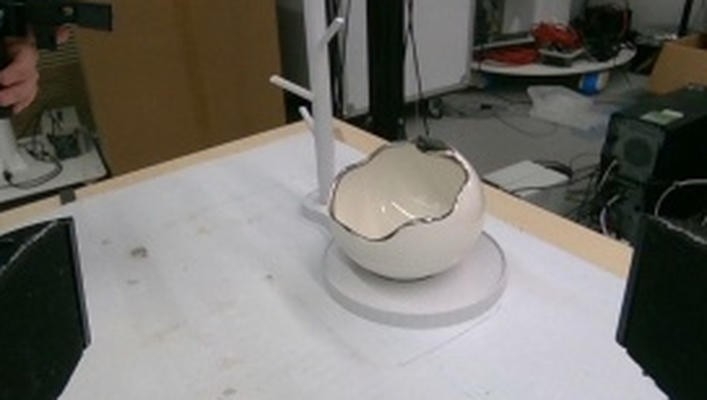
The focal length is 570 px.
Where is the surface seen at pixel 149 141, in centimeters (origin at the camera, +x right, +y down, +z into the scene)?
(-77.2, -22.1, 207.1)

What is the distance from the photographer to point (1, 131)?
2.056m

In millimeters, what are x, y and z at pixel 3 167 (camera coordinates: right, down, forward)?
(-1374, -130, 2083)

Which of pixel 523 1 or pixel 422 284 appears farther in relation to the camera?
pixel 523 1

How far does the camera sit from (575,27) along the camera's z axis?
3144 millimetres

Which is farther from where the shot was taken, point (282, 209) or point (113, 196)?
point (113, 196)

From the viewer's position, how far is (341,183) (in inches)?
20.60

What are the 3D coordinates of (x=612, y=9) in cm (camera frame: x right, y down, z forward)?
(131.1, -97.7, 307.1)

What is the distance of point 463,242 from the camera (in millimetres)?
471

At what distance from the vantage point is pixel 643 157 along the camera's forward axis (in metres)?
1.641

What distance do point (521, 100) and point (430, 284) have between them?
8.412 ft

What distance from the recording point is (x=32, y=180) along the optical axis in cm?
203.5

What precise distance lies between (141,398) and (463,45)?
251.4 centimetres

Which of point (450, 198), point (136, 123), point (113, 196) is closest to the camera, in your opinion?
point (450, 198)

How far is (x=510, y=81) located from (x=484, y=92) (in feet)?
0.644

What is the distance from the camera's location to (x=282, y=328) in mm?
469

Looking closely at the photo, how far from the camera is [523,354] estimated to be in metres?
0.435

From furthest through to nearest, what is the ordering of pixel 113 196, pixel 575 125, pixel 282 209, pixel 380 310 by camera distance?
pixel 575 125, pixel 113 196, pixel 282 209, pixel 380 310

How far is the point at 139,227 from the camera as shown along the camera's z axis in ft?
2.072

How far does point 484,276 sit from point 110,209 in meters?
0.452

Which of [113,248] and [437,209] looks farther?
[113,248]

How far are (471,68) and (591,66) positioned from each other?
0.592 metres

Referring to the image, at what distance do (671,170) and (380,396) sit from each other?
154.4cm
